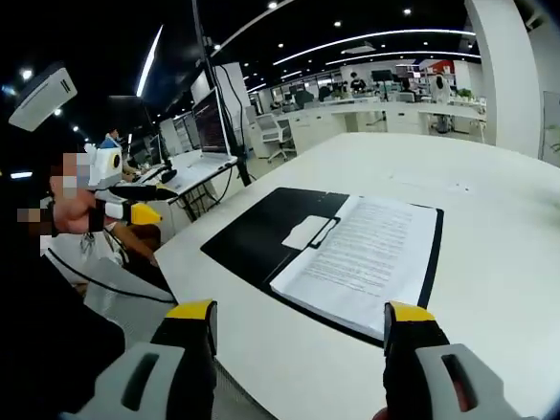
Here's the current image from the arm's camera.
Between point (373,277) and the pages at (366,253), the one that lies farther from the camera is the pages at (366,253).
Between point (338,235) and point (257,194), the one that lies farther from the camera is point (257,194).
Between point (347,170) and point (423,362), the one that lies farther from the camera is point (347,170).
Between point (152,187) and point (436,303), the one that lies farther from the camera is point (152,187).
